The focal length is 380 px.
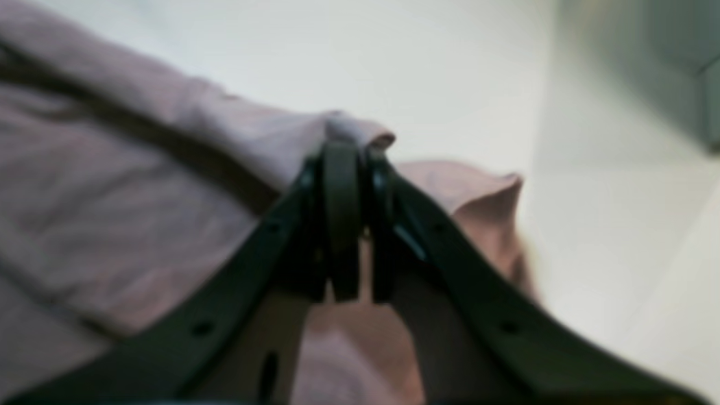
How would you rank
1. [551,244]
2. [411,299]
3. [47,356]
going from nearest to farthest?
1. [411,299]
2. [47,356]
3. [551,244]

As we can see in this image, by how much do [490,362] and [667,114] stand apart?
0.382m

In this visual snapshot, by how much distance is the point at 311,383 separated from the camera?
0.655ft

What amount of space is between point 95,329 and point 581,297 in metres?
0.295

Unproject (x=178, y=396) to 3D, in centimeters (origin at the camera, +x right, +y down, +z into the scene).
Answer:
(-2.2, 2.4, 4.6)

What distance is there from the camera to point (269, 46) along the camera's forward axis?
0.968 feet

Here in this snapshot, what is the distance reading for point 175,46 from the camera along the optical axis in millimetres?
285

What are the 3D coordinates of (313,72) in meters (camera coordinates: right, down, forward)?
(-0.036, -0.101, 0.291)

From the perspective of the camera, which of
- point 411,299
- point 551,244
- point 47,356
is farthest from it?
point 551,244

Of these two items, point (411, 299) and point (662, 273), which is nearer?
point (411, 299)

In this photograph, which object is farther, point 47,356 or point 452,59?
point 452,59

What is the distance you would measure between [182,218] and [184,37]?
157mm

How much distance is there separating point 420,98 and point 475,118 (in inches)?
1.83

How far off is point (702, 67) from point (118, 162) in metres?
0.500

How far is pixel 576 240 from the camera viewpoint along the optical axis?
26.9cm

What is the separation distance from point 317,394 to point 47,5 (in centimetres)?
34.2

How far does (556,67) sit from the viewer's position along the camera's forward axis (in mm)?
326

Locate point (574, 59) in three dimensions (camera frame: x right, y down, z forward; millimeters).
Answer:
(191, -127, 333)

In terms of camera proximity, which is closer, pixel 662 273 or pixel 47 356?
pixel 47 356

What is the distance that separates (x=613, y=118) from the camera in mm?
314

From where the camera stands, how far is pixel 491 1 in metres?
0.345

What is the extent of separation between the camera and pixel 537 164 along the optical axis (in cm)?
28.8

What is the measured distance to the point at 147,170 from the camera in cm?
22.6
